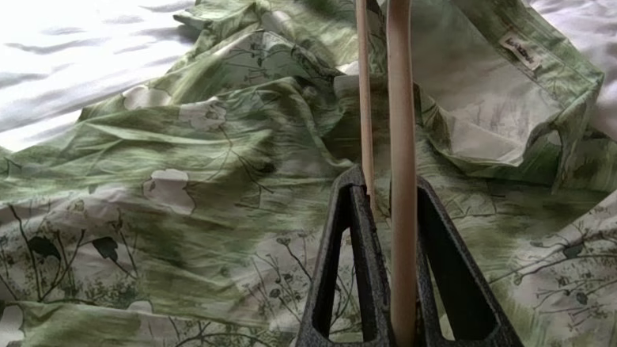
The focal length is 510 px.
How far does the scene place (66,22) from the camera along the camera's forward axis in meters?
0.630

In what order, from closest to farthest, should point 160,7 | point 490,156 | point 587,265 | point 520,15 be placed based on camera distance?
point 587,265
point 490,156
point 520,15
point 160,7

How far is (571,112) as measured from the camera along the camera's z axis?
1.328 feet

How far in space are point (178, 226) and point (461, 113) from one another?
278 millimetres

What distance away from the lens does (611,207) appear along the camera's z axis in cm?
37.6

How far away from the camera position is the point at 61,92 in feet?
1.815

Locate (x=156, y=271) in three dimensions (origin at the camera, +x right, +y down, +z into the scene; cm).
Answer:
(-11.7, 7.6, 40.2)

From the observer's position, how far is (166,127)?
0.480 meters

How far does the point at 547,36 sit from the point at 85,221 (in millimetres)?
457

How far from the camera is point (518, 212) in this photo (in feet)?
1.327

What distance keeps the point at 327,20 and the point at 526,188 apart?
0.296 metres

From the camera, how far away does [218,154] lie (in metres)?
0.463

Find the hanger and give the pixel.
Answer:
(402, 74)

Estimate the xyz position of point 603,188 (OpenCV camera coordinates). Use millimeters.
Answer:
(246, 13, 409)

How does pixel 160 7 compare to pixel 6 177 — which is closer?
pixel 6 177

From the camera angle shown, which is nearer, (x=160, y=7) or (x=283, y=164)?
(x=283, y=164)

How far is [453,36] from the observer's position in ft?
1.788

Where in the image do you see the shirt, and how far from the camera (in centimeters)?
(191,210), 42.6 centimeters

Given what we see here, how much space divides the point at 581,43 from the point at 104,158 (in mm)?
478
